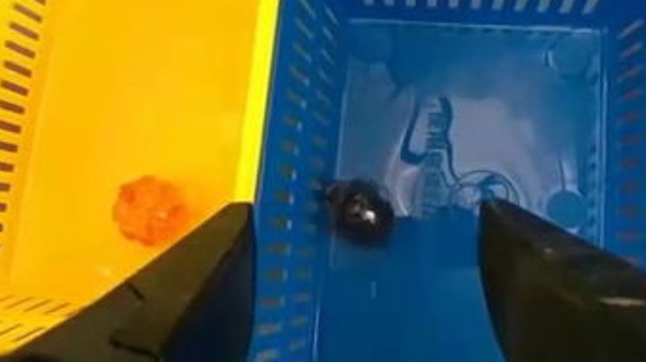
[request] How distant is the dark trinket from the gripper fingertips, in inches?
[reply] Roughly 3.3 inches.
